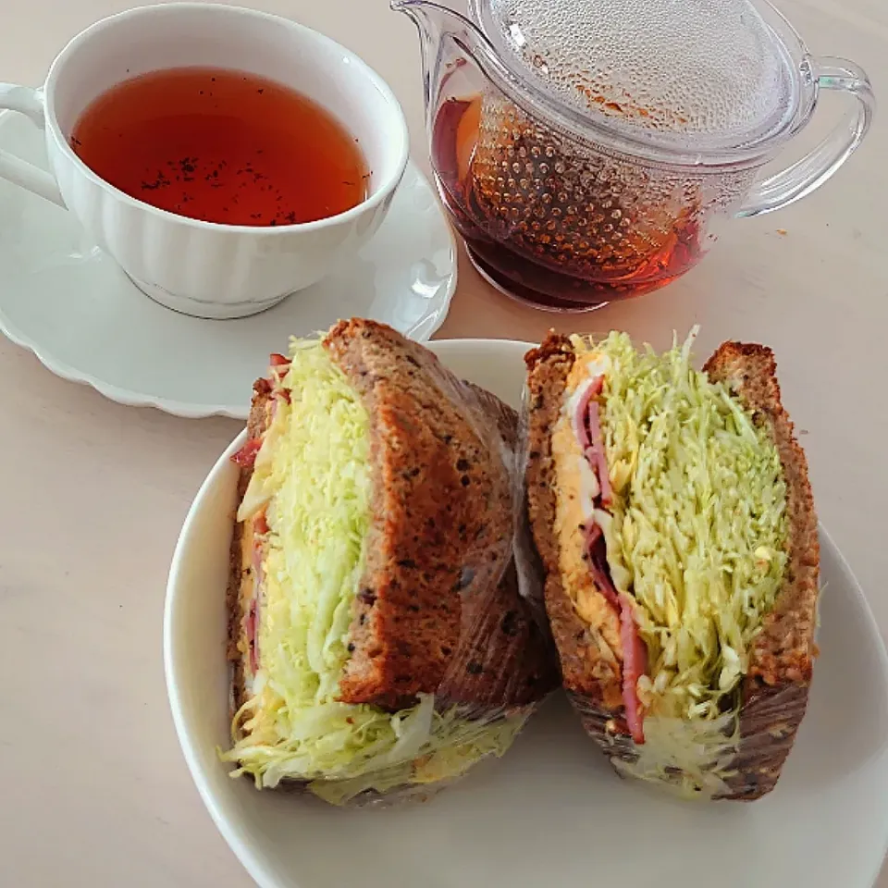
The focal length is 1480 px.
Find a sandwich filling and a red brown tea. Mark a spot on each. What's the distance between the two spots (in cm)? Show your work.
Sandwich filling: pixel (667, 546), depth ~ 36.8 cm
Red brown tea: pixel (221, 148), depth ~ 44.4 cm
Offset in the image plane ~ 16.7 cm
Depth offset = 44.4 - 36.8 = 7.6 cm
Total distance = sqrt(offset in the image plane**2 + depth offset**2) = sqrt(16.7**2 + 7.6**2) = 18.3 cm
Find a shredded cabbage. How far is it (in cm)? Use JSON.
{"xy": [322, 613], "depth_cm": 35.1}
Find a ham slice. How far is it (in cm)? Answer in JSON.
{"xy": [599, 560], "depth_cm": 37.2}
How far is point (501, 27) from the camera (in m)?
0.42
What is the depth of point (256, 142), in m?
0.45
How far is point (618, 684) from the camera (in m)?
0.36
